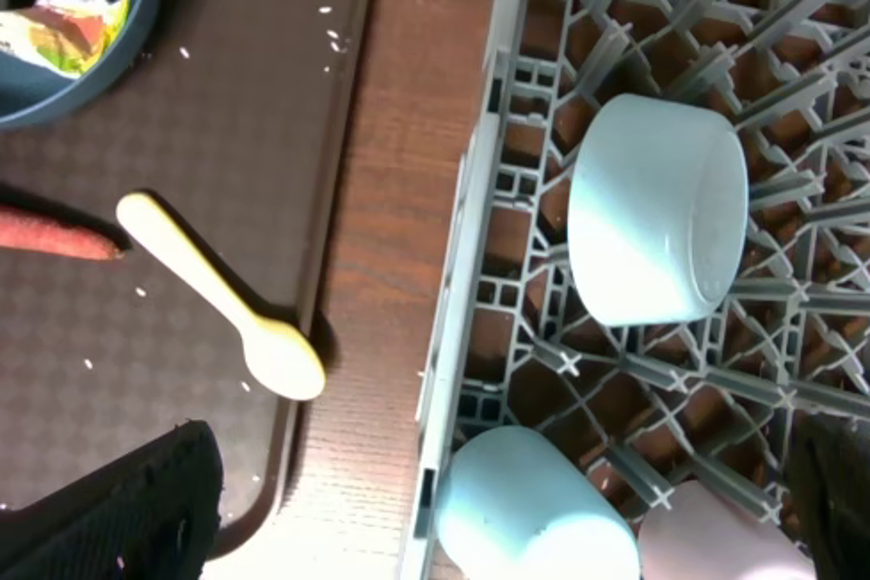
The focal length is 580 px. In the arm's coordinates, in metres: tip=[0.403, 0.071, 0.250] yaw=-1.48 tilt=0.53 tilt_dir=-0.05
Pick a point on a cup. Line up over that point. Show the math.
Cup: pixel (659, 191)
Spot straight below the gripper: (464, 372)
Error right in the image ≈ 0.080 m
Error up in the image ≈ 0.076 m
Image right, in the arm's axes = (cos(yaw), sin(yaw)) = (cos(-1.48), sin(-1.48)) = (0.091, -0.996)
Image up, in the arm's axes = (-sin(yaw), cos(yaw)) = (0.996, 0.091)
Move = error right × image right + error up × image up = 0.080 × (0.091, -0.996) + 0.076 × (0.996, 0.091) = (0.083, -0.073) m
Target = tip + move = (0.403, 0.071) + (0.083, -0.073) = (0.486, -0.002) m
Distance to move = √(0.083² + (-0.073)²) = 0.111 m
Lined up before moving (within 0.02 m)? 0.111 ≥ 0.02, so no
